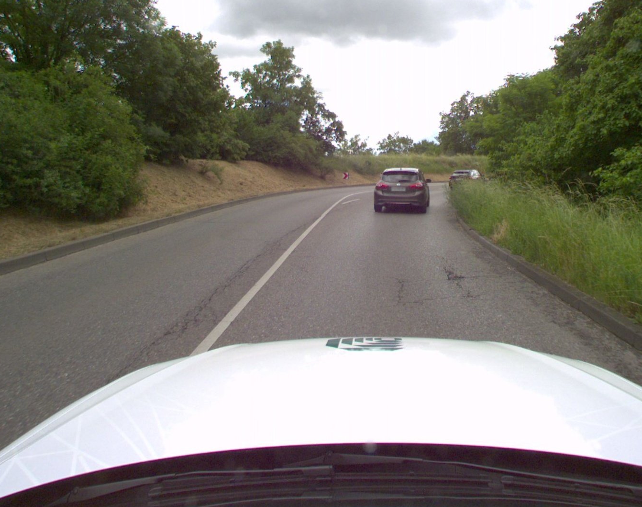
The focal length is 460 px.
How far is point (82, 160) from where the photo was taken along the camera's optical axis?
11.7 m

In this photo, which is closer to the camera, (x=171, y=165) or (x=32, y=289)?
(x=32, y=289)

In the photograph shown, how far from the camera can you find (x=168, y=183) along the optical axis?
18.5 metres

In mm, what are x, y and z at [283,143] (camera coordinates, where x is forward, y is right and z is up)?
(33597, -2705, 8065)

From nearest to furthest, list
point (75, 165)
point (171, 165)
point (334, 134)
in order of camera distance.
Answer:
1. point (75, 165)
2. point (171, 165)
3. point (334, 134)

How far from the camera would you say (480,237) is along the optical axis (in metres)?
9.15

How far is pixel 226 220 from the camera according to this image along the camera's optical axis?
13.0 metres

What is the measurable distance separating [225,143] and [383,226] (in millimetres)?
19132

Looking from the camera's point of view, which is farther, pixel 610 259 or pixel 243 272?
pixel 243 272

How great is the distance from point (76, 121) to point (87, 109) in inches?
21.4

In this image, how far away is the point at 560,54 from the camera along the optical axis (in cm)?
1102

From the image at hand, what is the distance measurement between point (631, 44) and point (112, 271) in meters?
10.2

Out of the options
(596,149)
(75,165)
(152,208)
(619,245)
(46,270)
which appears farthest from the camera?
(152,208)

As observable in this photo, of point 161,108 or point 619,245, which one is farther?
point 161,108

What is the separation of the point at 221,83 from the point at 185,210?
32.7 ft

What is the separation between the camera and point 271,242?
9397 mm

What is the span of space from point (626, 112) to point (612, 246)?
13.6 ft

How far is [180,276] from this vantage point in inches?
266

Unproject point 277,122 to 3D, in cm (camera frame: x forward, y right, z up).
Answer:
(3457, -324, 992)

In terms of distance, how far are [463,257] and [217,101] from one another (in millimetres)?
16363

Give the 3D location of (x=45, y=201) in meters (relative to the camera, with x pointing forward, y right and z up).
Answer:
(11.01, -6.19, 1.25)

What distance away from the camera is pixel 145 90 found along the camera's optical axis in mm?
18728

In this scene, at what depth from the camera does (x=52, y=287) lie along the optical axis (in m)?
6.28
